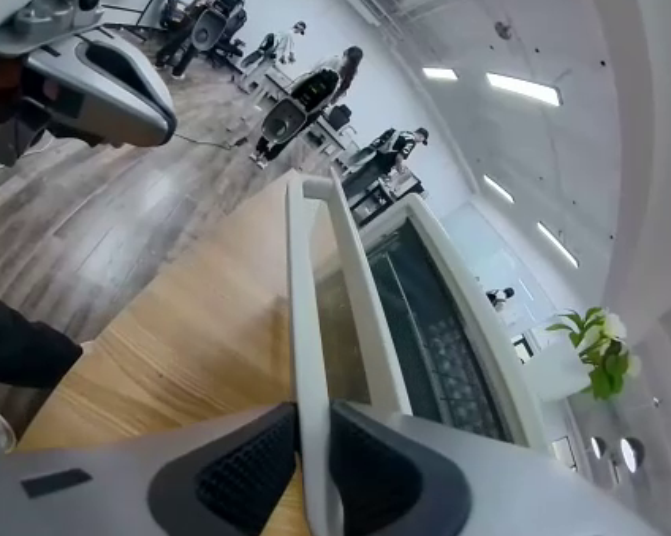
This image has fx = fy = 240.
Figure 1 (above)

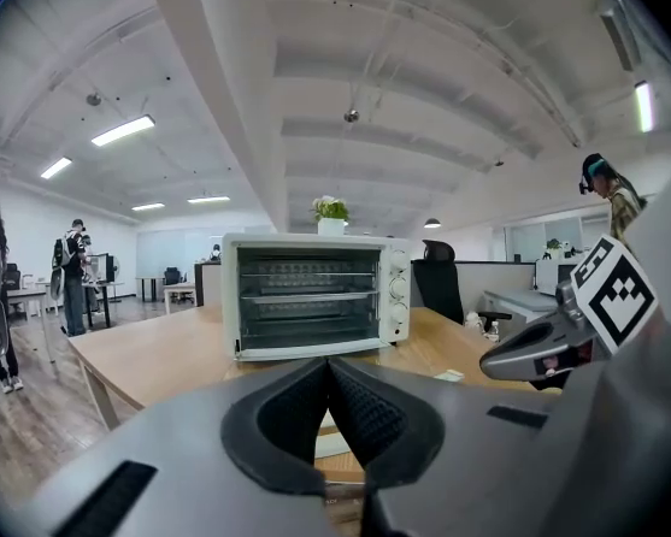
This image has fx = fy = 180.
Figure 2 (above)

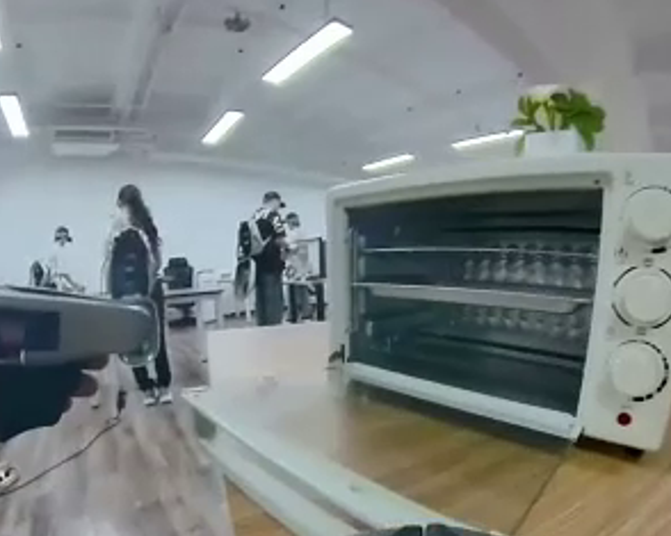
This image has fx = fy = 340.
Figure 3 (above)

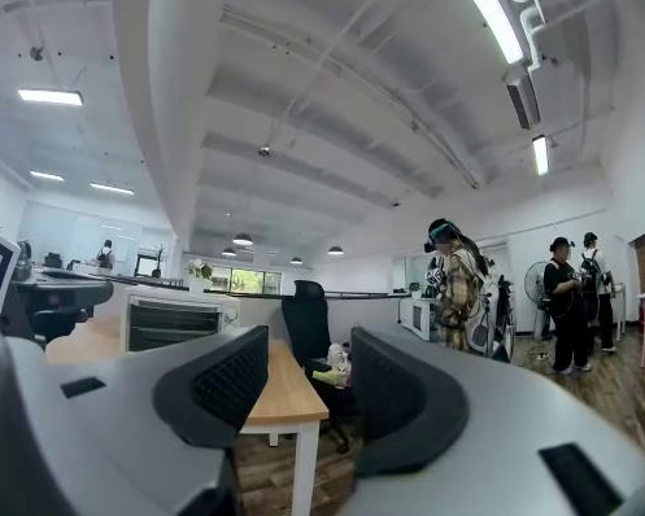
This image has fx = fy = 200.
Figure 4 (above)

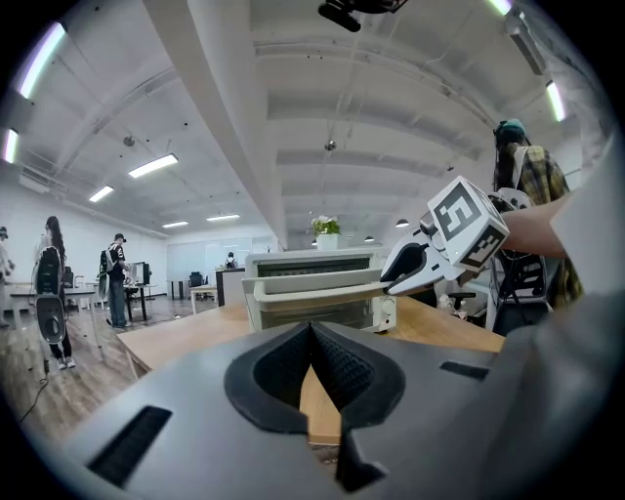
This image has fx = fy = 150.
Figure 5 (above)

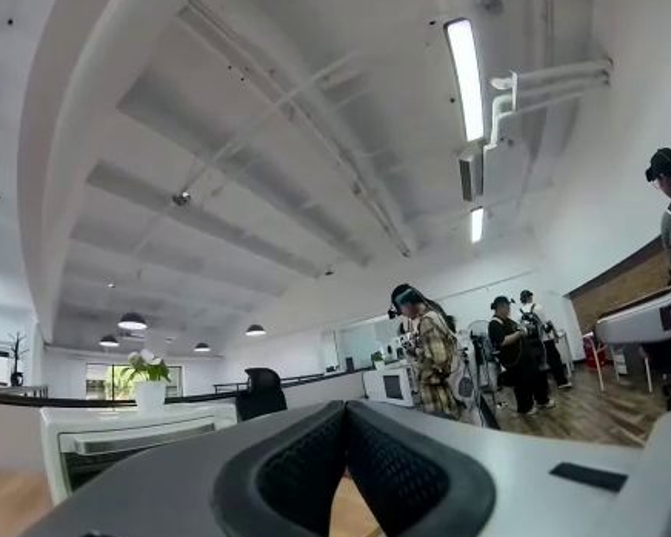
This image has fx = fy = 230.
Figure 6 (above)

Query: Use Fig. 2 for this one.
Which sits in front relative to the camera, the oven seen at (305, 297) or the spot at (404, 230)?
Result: The oven seen at (305, 297)
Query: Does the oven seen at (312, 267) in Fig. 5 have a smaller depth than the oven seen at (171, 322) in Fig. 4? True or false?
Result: True
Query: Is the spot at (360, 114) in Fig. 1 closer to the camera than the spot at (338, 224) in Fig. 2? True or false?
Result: False
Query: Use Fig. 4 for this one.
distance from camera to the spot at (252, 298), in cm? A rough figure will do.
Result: Approximately 140 centimetres
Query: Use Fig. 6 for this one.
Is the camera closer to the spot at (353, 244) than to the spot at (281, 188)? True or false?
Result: False
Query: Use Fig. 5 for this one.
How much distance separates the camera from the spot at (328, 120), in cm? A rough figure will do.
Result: Approximately 212 centimetres
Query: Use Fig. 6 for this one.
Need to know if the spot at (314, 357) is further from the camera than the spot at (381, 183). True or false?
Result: True
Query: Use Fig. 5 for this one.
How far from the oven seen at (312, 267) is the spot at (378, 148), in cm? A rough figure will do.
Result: Approximately 392 centimetres
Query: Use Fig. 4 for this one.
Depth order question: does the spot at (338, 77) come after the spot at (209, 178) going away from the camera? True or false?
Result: False
